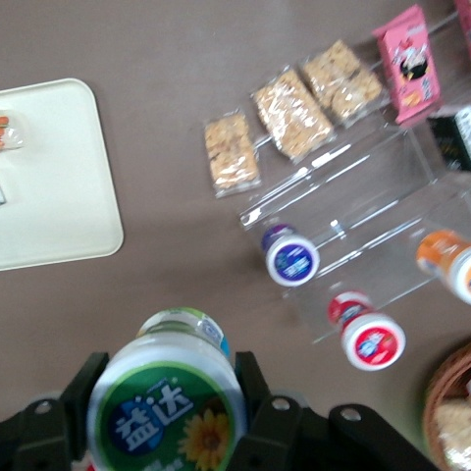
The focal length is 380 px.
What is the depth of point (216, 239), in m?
0.590
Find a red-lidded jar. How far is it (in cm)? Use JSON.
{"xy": [367, 340], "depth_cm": 37.0}
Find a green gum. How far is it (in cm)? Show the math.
Position in the image: (168, 393)
Endpoints: (94, 389), (240, 389)
Apparent size = 240 − 94 = 146 px
Physical size ≈ 4.7 cm
Distance = focal length × physical size / apparent size = 380 × 4.7 / 146 = 12.2 cm
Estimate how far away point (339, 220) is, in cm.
56.9
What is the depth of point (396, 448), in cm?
8.6
